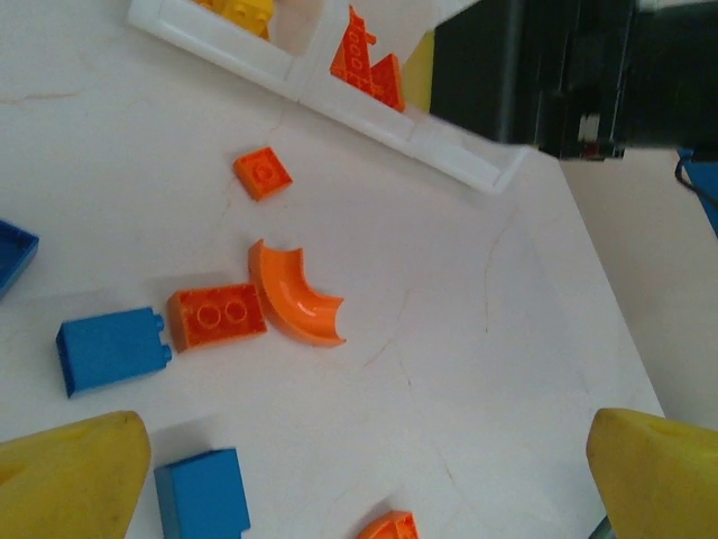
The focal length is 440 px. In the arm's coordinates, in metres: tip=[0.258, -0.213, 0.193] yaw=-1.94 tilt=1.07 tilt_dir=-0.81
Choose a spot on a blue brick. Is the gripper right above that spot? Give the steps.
Blue brick: at (108, 348)
Where the gripper would land: (166, 464)
Offset right in the image ≈ -0.035 m
Offset up in the image ≈ 0.048 m
Image right, in the arm's axes = (cos(yaw), sin(yaw)) = (cos(-1.94), sin(-1.94)) = (-0.361, -0.933)
Image up, in the arm's axes = (-sin(yaw), cos(yaw)) = (0.933, -0.361)
Move = offset right * image right + offset up * image up = -0.035 * (-0.361, -0.933) + 0.048 * (0.933, -0.361) = (0.057, 0.015) m
New position = tip + move = (0.258, -0.213) + (0.057, 0.015) = (0.315, -0.198) m
Length of the move = sqrt(0.057^2 + 0.015^2) = 0.059 m
Lined up (within 0.02 m)? 0.059 >= 0.02, so no
